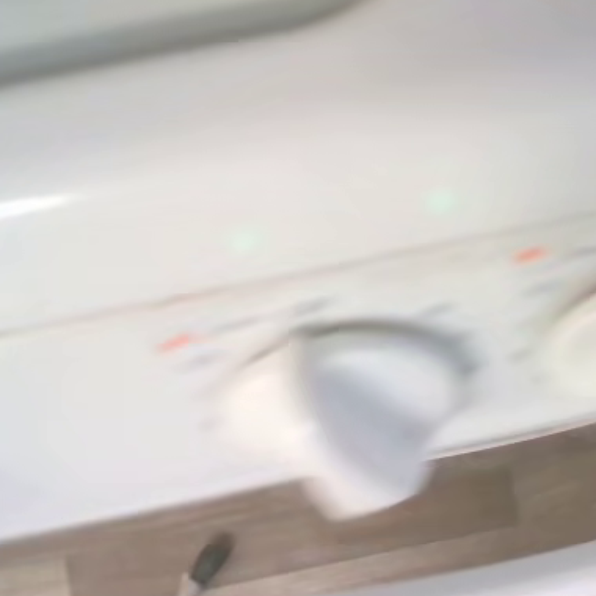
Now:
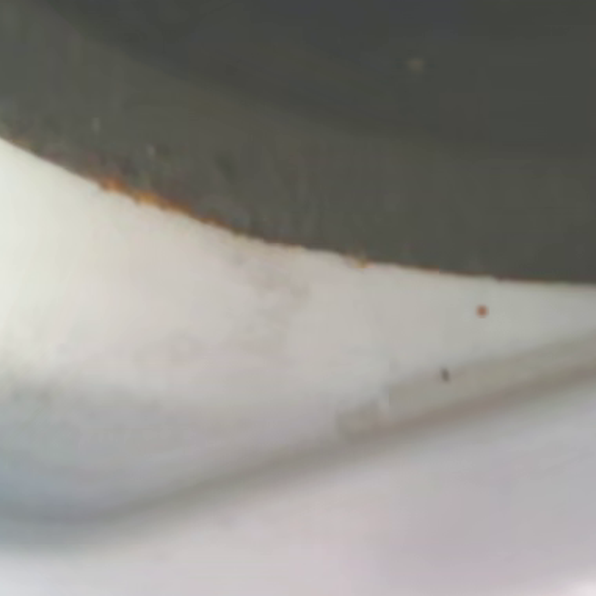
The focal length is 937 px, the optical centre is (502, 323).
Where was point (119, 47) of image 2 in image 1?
out of view
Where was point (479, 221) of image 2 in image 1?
out of view
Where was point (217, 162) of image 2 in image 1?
out of view
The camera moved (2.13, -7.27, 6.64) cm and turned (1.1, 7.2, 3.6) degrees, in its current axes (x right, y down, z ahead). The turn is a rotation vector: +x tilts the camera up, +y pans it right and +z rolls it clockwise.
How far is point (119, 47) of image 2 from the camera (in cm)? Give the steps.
Match in image 1: out of view, so can't triangulate
Depth by eye ~ 9.8 cm
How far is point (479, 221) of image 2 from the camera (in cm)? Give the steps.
Match in image 1: out of view, so can't triangulate
Depth by eye ~ 10.3 cm
